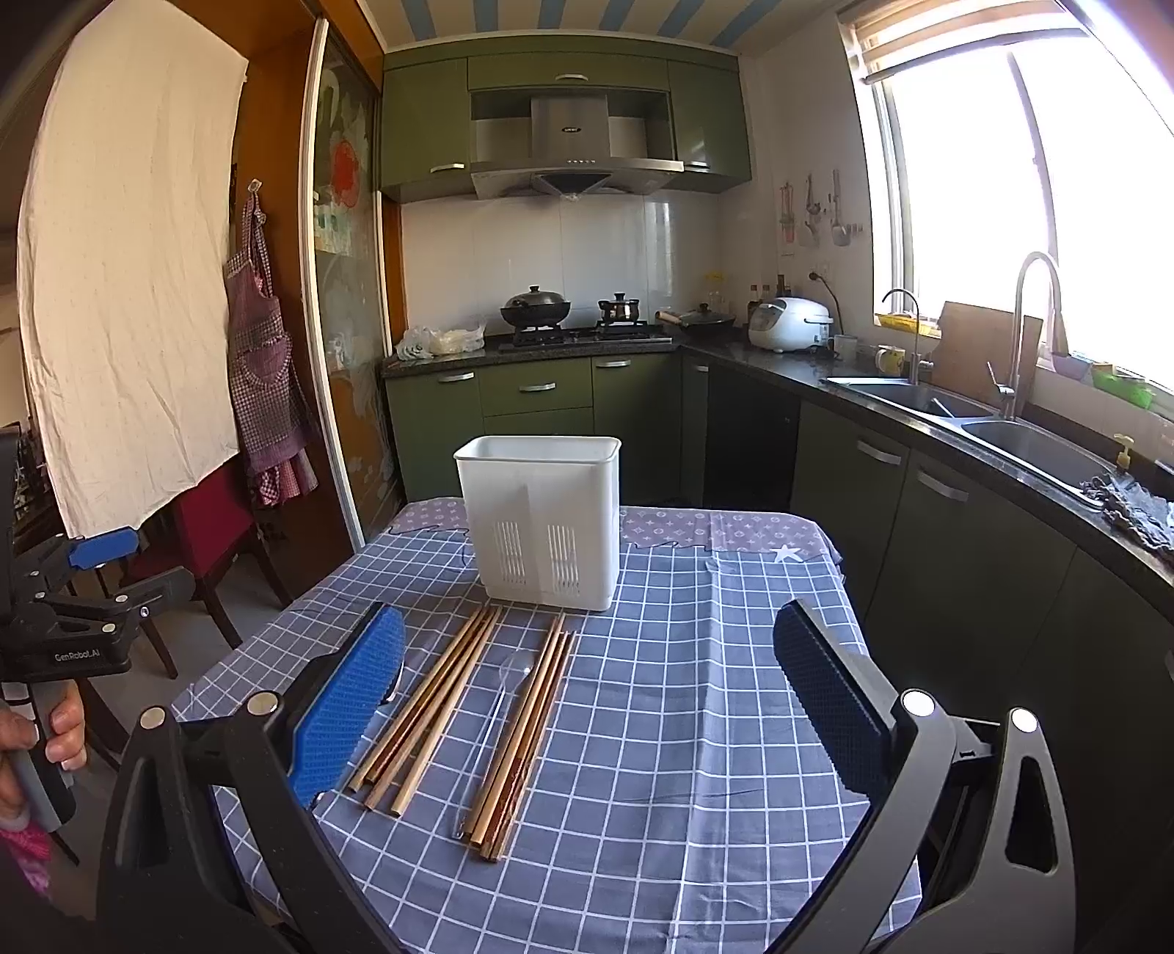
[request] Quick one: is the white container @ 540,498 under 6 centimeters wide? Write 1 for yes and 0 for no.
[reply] 0
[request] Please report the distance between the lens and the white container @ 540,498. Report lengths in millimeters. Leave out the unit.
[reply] 386
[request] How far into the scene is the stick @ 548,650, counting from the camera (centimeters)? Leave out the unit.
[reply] 37.8
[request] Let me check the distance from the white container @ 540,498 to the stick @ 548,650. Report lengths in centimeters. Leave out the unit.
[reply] 13.4
